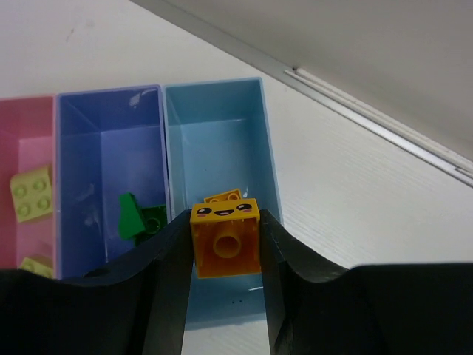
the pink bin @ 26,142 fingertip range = 9 inches
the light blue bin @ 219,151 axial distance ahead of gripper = 4 inches
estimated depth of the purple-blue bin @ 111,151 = 11 inches
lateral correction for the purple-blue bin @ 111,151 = left: 4 inches
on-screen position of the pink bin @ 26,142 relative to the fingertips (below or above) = above
